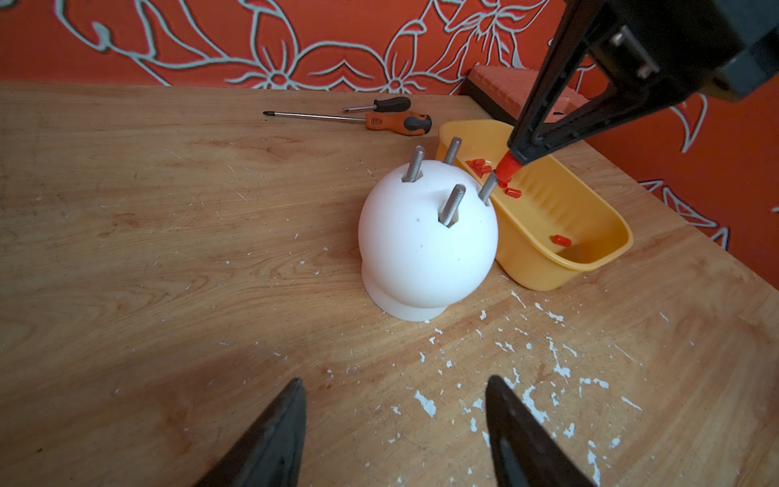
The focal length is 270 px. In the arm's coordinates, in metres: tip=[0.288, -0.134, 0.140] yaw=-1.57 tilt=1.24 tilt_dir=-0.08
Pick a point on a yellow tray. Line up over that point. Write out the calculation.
Yellow tray: at (558, 207)
Going straight down, the gripper lands at: (353, 448)
Gap right in the image: about 0.262 m
Gap up in the image: about 0.267 m
Image right, in the arm's axes = (cos(yaw), sin(yaw)) = (cos(-1.57), sin(-1.57)) = (0.001, -1.000)
Image up, in the arm's axes = (-sin(yaw), cos(yaw)) = (1.000, 0.001)
Move = gap right * image right + gap up * image up = 0.262 * (0.001, -1.000) + 0.267 * (1.000, 0.001) = (0.267, -0.262) m
Goal = tip + move = (0.288, -0.134) + (0.267, -0.262) = (0.555, -0.396) m
Distance to move = sqrt(0.267^2 + (-0.262)^2) = 0.374 m
Lined up already (within 0.02 m)? 0.374 >= 0.02, so no
